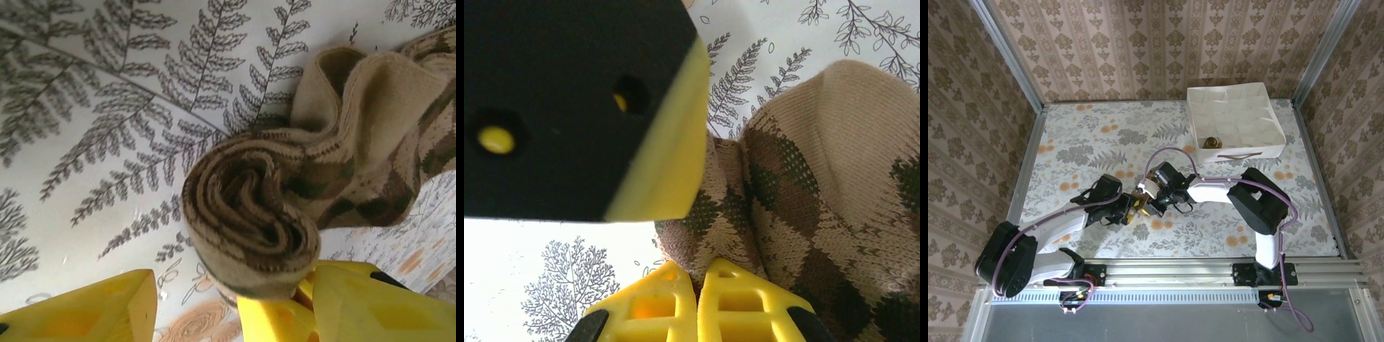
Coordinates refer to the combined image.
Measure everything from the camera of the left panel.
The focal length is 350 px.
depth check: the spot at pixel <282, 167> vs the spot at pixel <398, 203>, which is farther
The farther one is the spot at pixel <398, 203>.

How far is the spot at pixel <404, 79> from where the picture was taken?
I'd say 9.1 cm.

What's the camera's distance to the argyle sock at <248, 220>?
About 8.9 cm.

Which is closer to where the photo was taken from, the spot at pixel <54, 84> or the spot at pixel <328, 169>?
It looks like the spot at pixel <54, 84> is nearer.

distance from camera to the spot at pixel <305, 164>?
Somewhere near 9.6 cm.

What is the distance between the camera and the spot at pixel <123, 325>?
That's 7.1 cm.

